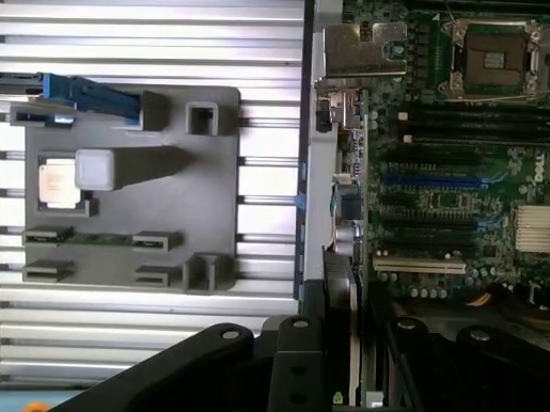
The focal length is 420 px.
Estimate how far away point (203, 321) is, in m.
0.434
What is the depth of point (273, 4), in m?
0.417
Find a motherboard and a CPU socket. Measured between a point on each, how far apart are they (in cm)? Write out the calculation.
Motherboard: pixel (489, 147), depth ≈ 39.7 cm
CPU socket: pixel (499, 53), depth ≈ 39.0 cm
Gap across the image ≈ 8.8 cm
Depth gap = 39.7 − 39.0 = 0.7 cm
Distance = √(gap across the image² + depth gap²) = √(8.8² + 0.7²) = 8.8 cm
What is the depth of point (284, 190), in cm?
42.7
